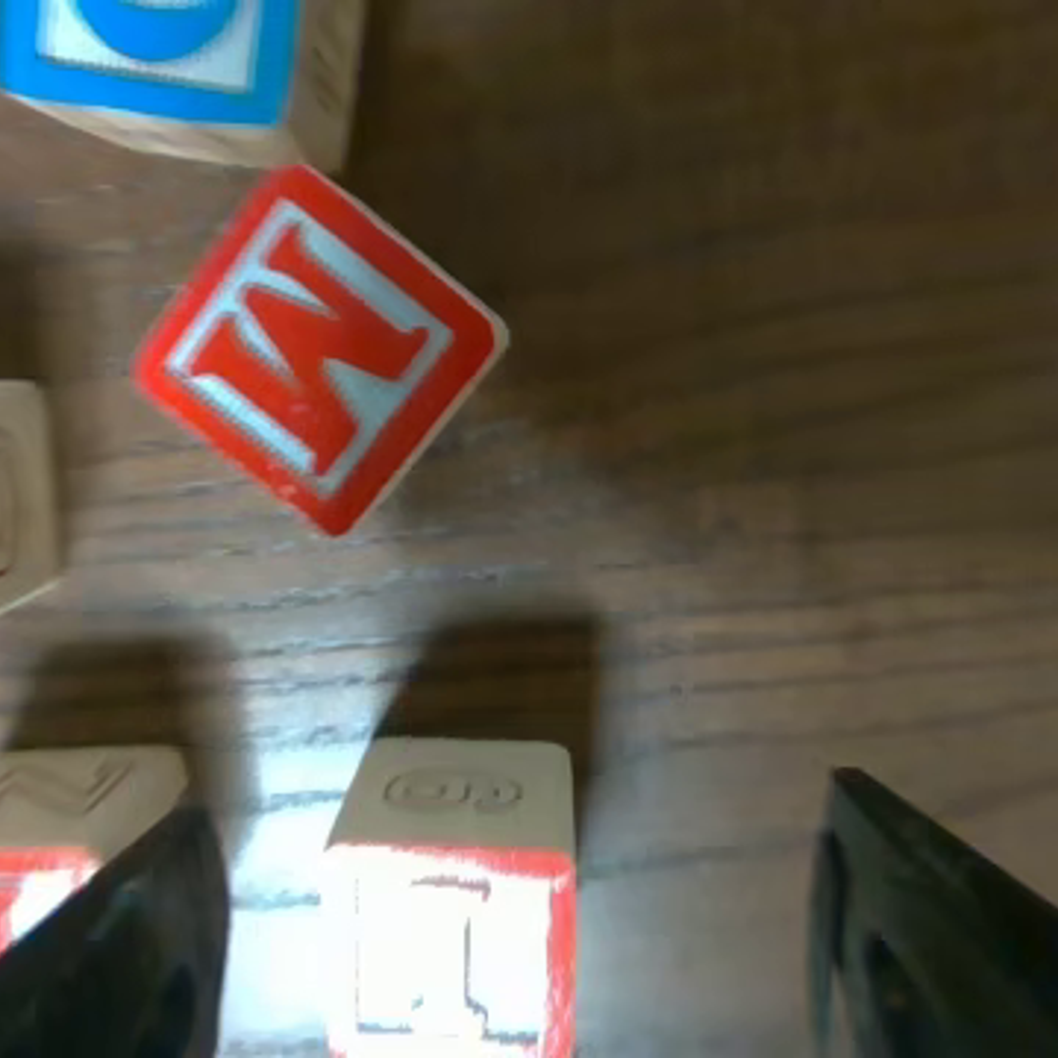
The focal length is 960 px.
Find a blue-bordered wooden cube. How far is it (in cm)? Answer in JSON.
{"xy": [195, 77], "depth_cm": 9.8}
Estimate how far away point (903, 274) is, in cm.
12.8
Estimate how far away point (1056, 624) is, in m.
0.136
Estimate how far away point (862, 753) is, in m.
0.141
